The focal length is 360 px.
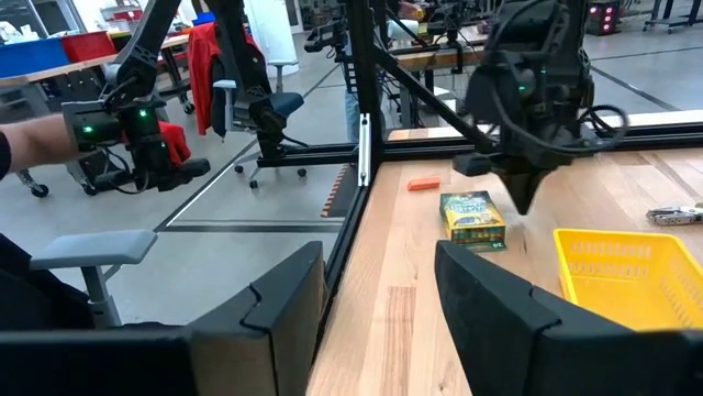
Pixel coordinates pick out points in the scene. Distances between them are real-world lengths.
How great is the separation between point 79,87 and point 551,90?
3.936 meters

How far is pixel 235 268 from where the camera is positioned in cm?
189.7

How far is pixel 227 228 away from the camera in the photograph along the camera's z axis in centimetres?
226.6

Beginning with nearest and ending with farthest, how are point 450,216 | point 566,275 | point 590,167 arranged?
point 566,275 < point 450,216 < point 590,167

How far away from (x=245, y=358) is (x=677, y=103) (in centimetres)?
396.6

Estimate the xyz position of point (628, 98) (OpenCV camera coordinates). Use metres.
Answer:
(2.472, -0.865, 3.125)

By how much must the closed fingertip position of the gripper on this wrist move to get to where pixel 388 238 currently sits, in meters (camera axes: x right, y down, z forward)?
(0.046, 0.043, 0.418)

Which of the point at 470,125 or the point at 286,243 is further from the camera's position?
the point at 286,243

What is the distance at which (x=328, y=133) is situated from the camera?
315.7 centimetres

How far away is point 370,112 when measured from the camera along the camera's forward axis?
71.4cm

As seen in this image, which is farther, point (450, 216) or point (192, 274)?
point (192, 274)

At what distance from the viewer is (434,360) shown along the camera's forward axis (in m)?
0.343

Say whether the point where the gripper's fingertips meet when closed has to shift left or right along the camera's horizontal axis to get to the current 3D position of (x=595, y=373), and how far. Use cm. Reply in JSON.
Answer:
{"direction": "right", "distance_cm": 2.2}

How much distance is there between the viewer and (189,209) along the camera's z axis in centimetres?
256.6

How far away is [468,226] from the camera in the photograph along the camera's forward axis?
1.537ft

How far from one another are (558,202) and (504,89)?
23.4 centimetres

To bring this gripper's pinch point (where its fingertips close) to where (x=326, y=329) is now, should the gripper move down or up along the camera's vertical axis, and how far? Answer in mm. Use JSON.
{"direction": "down", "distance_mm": 130}

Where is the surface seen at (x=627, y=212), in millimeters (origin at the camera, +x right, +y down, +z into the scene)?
(387, 23, 492)

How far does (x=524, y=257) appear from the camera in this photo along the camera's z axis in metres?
0.447

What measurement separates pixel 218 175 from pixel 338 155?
2473mm

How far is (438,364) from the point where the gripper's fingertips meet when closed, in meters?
0.279

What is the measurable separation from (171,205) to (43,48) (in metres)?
1.581

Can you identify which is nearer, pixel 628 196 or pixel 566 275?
pixel 566 275

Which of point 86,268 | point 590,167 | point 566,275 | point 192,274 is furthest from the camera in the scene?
point 192,274

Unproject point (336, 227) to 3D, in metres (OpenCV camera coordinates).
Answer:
(-0.076, 0.179, 2.083)

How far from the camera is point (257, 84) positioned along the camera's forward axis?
694 mm

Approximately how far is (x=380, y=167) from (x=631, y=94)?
11.882ft
